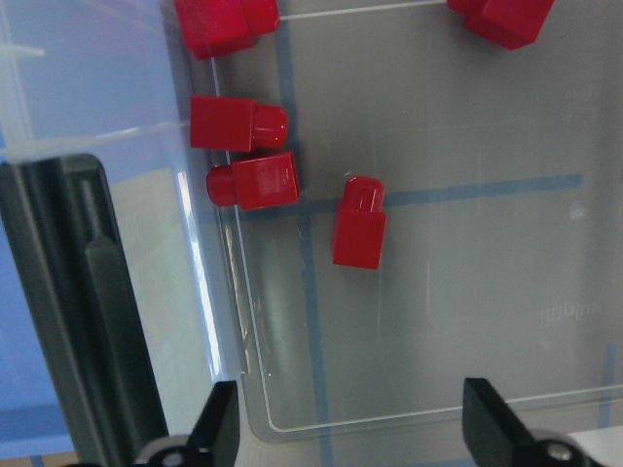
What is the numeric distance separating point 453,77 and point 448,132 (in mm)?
37

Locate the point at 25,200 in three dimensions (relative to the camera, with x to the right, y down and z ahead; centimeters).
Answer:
(-9.1, -1.1, 14.2)

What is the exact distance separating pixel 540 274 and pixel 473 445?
0.790ft

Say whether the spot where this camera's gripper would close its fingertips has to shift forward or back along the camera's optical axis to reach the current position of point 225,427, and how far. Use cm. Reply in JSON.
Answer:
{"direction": "back", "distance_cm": 3.1}

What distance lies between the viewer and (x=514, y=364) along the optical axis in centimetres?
36.3

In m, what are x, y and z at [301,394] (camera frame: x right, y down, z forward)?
(-0.010, 0.128, 0.362)

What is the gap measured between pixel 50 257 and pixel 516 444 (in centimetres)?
14.8

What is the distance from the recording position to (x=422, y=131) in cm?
31.4

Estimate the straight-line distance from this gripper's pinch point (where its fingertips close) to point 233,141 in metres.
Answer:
0.17

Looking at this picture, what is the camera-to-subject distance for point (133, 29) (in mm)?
226

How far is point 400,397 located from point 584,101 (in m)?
0.26

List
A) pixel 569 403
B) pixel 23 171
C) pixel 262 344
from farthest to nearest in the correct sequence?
pixel 569 403, pixel 262 344, pixel 23 171

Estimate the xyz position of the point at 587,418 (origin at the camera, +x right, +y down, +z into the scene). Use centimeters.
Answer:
(23.0, 15.5, 37.8)

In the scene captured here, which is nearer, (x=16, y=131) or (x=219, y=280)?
(x=16, y=131)

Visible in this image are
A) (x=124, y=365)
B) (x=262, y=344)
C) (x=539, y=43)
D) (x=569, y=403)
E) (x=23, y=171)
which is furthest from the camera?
(x=569, y=403)

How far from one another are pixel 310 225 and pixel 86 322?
0.628ft

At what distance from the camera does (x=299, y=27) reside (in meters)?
0.29

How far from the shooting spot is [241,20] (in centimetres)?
25.7

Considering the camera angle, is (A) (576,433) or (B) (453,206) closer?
(B) (453,206)

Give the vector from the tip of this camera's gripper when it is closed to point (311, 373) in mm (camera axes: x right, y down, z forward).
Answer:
(-15, 52, 198)

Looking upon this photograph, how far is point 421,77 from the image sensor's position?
304 millimetres

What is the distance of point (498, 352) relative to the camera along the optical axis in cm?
36.0

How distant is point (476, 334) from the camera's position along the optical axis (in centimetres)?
35.5

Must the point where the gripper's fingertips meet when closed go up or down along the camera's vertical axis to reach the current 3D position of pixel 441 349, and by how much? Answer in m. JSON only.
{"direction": "down", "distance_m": 0.033}

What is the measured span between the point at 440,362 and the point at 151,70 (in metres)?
0.29

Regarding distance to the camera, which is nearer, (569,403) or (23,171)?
(23,171)

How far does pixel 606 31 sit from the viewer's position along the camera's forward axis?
0.30m
